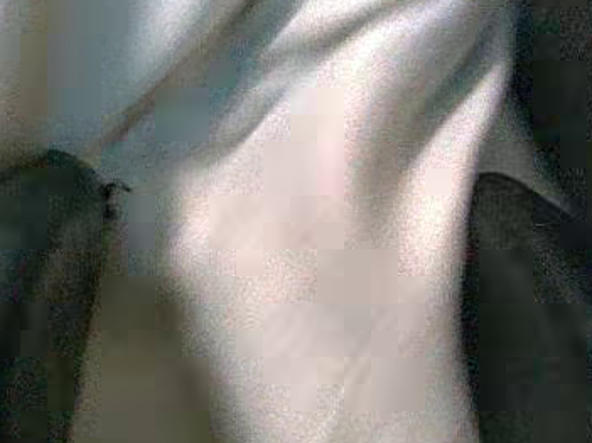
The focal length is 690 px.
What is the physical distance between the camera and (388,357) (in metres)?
0.088

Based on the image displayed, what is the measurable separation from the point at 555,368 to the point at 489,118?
0.040m

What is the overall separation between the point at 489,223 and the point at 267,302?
0.098 ft

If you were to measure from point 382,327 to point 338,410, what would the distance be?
11 mm

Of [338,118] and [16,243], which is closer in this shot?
[16,243]

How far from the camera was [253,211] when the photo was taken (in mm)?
97

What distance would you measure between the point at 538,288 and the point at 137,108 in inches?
2.20

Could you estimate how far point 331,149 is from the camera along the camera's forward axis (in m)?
0.095

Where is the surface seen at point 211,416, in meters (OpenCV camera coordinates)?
(-0.011, 0.025, 0.091)

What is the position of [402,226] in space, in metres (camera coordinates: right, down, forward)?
(0.014, 0.001, 0.096)

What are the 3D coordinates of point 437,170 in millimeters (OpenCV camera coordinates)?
(19, -7, 97)

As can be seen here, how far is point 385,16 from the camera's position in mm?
96

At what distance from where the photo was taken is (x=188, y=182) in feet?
0.323

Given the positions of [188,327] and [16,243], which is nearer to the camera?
[16,243]

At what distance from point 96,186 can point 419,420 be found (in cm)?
4.9

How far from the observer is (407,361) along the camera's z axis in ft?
0.287

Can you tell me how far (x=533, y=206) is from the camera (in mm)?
85

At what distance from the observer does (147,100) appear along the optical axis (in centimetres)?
9.5

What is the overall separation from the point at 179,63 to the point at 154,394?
0.045 metres

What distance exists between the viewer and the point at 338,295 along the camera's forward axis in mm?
92

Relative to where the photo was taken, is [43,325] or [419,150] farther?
[419,150]
